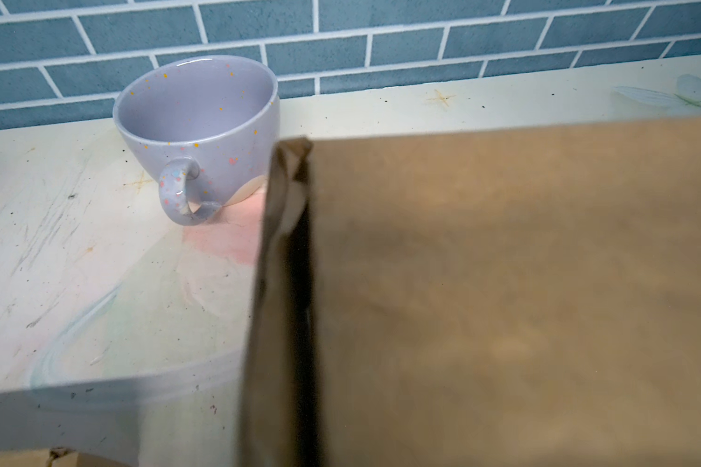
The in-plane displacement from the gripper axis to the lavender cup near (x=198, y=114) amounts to 101 mm left and 53 mm up.
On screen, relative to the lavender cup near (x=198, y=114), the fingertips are lower.
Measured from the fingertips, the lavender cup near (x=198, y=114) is 272 mm away.
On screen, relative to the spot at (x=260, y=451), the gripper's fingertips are higher.
